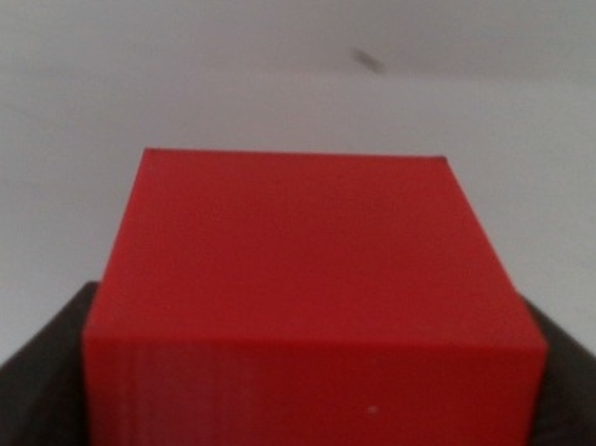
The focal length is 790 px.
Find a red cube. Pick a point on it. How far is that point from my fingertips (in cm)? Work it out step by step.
Where the fingertips would meet: at (294, 343), depth ≈ 11.9 cm
Red cube: at (307, 300), depth ≈ 10.1 cm
Forward = object depth - fingertip depth = 10.1 - 11.9 = -1.8 cm
Right of the fingertips ≈ 0.1 cm
Down from the fingertips ≈ -1.0 cm
Straight-line distance = sqrt(forward^2 + right^2 + down^2) = sqrt((-1.8)^2 + 0.1^2 + (-1.0)^2) = 2.1 cm
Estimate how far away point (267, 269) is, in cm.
10.7
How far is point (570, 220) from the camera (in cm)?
20.0
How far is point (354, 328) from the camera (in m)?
0.10
